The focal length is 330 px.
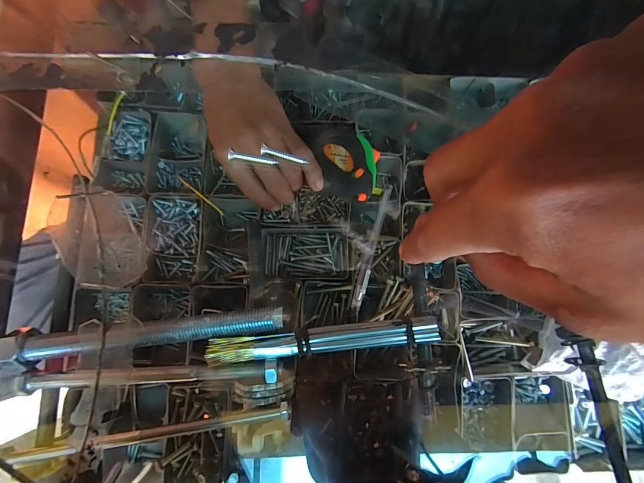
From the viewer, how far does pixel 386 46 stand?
126.5 centimetres

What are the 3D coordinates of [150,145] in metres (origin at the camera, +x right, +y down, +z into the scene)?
(-0.189, -0.106, 0.372)

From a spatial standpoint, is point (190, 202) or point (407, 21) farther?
point (407, 21)

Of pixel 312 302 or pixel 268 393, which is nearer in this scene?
pixel 268 393

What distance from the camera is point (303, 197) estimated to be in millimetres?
374

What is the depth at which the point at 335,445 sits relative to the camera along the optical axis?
0.350 metres

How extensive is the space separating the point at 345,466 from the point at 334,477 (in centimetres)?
2.0

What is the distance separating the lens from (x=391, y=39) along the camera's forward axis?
123.5 centimetres

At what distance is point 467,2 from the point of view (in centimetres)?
106.1

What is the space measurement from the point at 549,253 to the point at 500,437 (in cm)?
36.3

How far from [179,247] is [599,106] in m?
0.364

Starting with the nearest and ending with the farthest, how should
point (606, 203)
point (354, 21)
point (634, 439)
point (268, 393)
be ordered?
point (606, 203) → point (268, 393) → point (634, 439) → point (354, 21)

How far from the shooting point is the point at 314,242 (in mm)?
385

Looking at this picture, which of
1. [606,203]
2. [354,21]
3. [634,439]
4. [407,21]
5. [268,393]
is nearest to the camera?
[606,203]

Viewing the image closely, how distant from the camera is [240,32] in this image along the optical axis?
9.03 inches

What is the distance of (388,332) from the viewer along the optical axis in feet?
0.709

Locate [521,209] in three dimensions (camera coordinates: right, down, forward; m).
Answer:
(0.052, -0.008, 0.084)

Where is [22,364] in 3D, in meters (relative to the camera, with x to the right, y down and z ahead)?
(-0.186, 0.077, 0.213)

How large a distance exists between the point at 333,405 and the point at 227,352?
192 mm

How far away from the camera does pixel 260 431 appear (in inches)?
8.42

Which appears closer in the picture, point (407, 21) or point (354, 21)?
point (354, 21)

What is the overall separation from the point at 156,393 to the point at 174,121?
30.7 centimetres

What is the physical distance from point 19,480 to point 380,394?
0.976 feet
